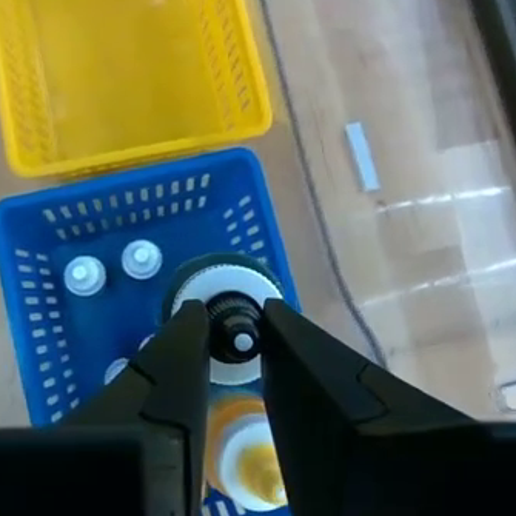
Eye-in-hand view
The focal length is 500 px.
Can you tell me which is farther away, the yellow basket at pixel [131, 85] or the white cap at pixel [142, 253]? The yellow basket
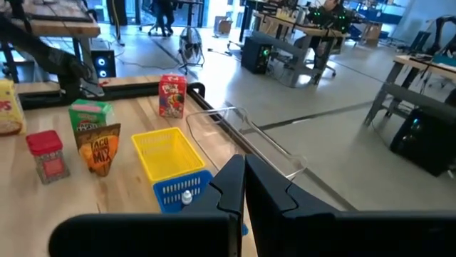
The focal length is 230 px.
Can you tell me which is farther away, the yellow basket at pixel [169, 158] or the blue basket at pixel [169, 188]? The yellow basket
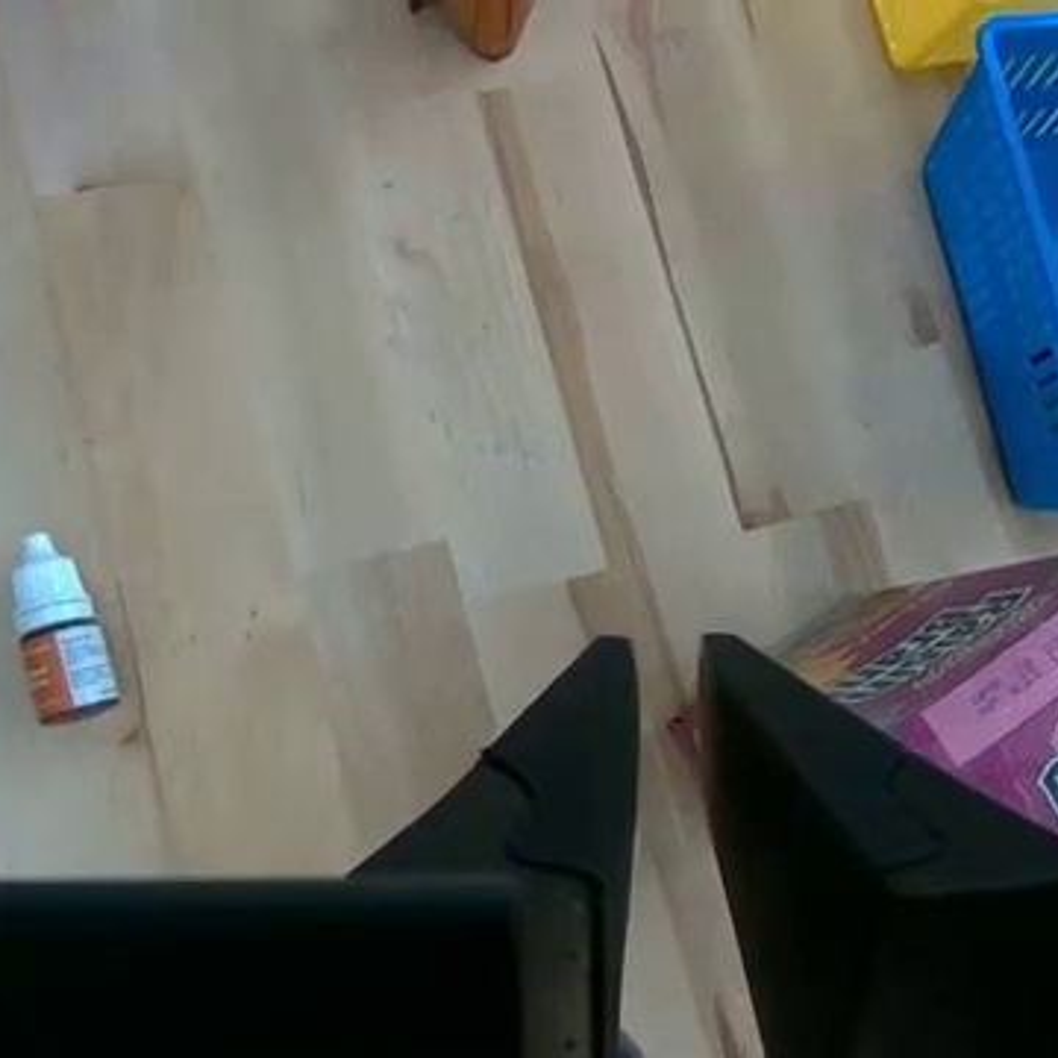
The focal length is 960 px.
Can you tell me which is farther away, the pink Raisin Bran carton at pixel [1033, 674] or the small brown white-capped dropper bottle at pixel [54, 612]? The small brown white-capped dropper bottle
